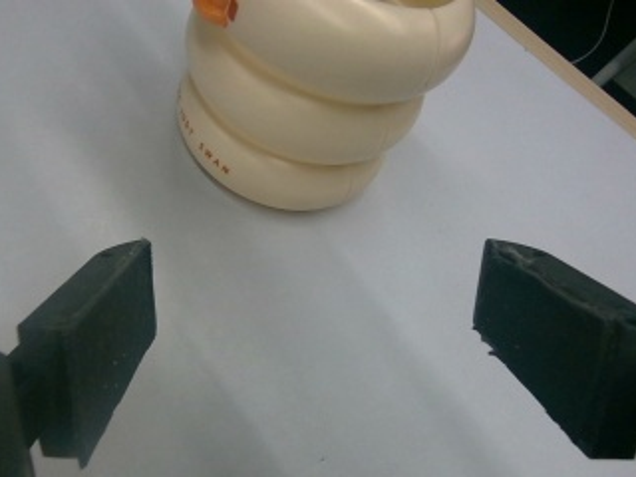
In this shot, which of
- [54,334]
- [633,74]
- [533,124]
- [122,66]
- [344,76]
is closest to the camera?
[54,334]

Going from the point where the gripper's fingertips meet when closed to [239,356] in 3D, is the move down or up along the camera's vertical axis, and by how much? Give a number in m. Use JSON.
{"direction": "down", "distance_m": 0.036}

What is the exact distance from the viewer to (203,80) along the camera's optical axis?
0.513ft

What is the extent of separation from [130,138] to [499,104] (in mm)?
256

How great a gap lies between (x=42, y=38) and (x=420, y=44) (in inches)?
7.37

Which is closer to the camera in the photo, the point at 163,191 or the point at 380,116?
the point at 380,116

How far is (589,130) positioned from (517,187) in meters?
0.118

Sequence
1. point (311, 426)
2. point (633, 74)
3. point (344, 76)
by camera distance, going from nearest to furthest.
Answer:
point (344, 76)
point (311, 426)
point (633, 74)

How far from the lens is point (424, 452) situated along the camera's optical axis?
0.543 ft

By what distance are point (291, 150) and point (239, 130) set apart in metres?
0.021

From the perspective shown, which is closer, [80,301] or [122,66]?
[80,301]

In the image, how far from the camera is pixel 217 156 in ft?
0.570

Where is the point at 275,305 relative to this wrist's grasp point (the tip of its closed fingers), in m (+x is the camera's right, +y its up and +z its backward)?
(-0.015, -0.019, -0.062)

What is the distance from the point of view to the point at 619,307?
7.2 centimetres

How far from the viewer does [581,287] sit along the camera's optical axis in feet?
0.258

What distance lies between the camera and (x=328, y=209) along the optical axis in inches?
8.29

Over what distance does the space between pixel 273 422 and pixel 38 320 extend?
0.351ft

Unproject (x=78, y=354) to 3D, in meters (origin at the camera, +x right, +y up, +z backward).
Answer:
(-0.036, -0.018, -0.062)

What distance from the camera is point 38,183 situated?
16.3 cm

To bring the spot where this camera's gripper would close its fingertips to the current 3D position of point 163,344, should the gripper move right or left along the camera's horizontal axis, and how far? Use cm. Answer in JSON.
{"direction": "left", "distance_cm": 5.3}

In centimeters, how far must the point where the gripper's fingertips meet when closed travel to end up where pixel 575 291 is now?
5.8

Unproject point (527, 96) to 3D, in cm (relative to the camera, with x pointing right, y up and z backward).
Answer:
(15.6, 10.7, -34.0)

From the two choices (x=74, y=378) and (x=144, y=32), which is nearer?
(x=74, y=378)

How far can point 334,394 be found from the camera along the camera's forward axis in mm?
164

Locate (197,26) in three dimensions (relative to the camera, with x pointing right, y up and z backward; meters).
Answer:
(-0.045, 0.078, -0.155)

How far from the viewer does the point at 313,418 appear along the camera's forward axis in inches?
6.16

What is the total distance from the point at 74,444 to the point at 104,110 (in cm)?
17.3
